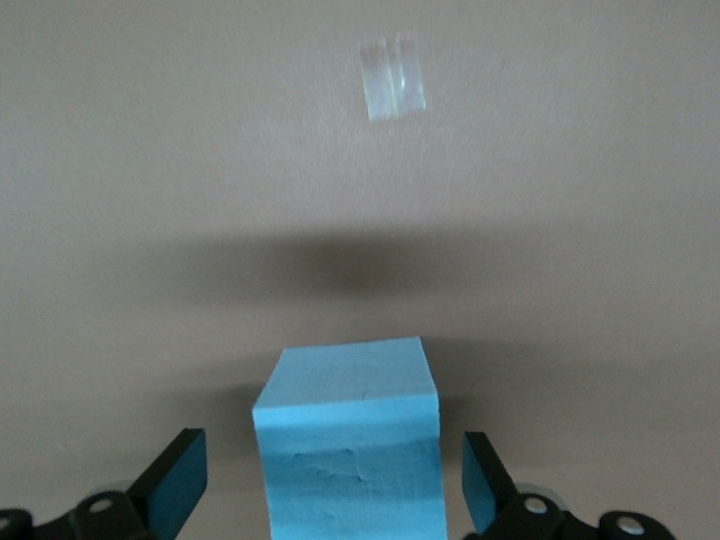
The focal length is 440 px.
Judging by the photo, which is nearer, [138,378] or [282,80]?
[282,80]

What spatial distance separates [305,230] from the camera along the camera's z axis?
0.18 m

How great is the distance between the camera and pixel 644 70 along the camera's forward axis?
0.17 meters

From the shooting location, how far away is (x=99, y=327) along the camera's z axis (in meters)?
0.19

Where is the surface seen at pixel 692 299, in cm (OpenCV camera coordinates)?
(14.2, 1.1, 18.6)

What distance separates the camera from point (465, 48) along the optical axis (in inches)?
6.53

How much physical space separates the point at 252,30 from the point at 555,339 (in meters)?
0.18

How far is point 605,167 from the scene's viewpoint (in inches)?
6.87

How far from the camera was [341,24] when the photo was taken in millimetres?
164

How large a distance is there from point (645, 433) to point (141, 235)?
0.24 m

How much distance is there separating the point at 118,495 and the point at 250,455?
10.3 cm

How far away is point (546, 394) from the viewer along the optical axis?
7.73 inches

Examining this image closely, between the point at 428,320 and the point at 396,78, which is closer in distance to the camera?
the point at 396,78

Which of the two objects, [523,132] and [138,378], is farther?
[138,378]

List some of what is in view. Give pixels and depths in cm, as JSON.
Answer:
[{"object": "blue block", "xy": [349, 451], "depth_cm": 13.9}]

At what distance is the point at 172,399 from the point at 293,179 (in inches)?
4.52

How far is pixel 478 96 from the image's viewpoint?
169 millimetres

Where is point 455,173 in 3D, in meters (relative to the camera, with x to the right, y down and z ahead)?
(0.037, -0.041, 0.176)
